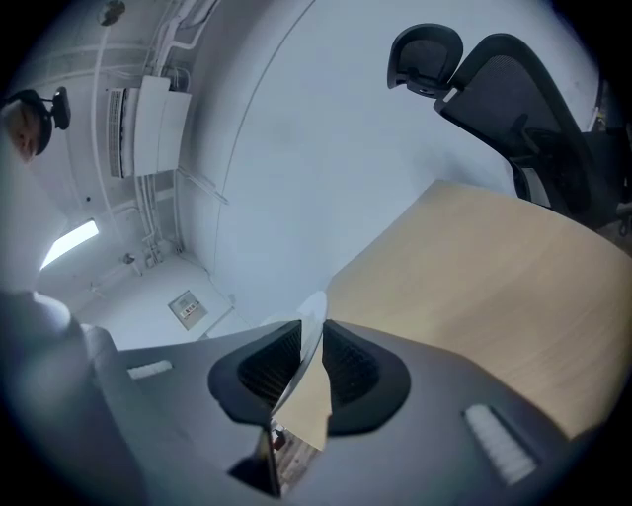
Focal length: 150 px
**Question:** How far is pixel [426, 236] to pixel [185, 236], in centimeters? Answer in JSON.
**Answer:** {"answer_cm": 328.8}

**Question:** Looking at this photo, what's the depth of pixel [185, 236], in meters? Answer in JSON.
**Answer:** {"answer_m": 2.226}

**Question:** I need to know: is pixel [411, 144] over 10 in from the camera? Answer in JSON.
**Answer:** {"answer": true}

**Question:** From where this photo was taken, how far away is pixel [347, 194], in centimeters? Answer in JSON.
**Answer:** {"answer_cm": 89.7}

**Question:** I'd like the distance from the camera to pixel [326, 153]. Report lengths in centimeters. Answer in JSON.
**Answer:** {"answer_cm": 83.8}

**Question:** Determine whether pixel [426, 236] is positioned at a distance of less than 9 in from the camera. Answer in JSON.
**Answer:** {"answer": false}

